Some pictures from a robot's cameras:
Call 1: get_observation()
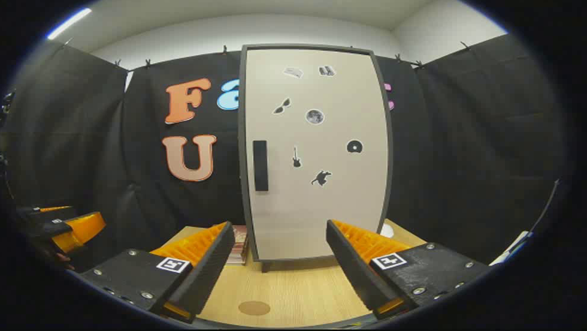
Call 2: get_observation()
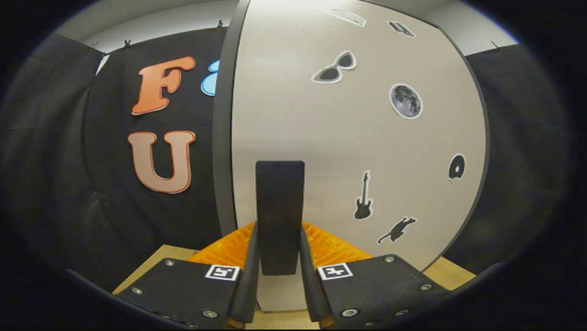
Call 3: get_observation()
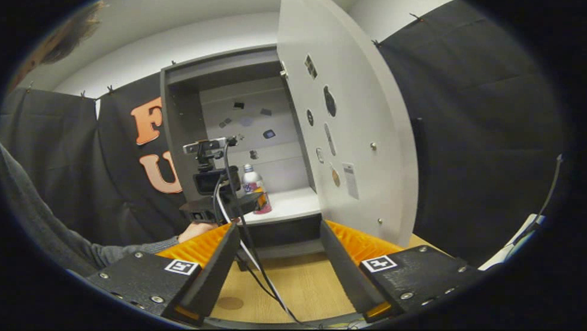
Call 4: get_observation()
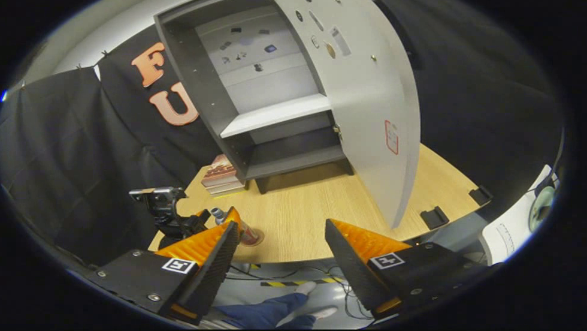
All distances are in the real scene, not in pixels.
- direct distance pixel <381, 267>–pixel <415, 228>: 46.4 centimeters
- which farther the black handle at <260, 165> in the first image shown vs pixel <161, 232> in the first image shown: pixel <161, 232> in the first image shown
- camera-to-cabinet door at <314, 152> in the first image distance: 46.9 centimeters
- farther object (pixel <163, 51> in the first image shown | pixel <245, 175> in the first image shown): pixel <163, 51> in the first image shown
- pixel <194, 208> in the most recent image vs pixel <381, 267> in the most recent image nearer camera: pixel <381, 267> in the most recent image
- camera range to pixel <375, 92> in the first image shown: 45.2 centimeters
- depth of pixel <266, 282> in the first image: 54.0 centimeters
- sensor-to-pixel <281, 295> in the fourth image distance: 84.5 centimeters
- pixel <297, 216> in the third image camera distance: 59.9 centimeters
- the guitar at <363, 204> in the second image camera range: 17.2 centimeters
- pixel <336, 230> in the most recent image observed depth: 13.1 centimeters
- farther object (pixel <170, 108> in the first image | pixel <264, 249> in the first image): pixel <170, 108> in the first image
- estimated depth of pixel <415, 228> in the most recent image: 38.1 centimeters
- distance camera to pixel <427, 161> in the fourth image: 56.4 centimeters
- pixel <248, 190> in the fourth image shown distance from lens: 74.6 centimeters
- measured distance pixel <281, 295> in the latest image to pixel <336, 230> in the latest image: 114.2 centimeters
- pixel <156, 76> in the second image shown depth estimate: 49.4 centimeters
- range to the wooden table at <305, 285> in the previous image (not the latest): 51.3 centimeters
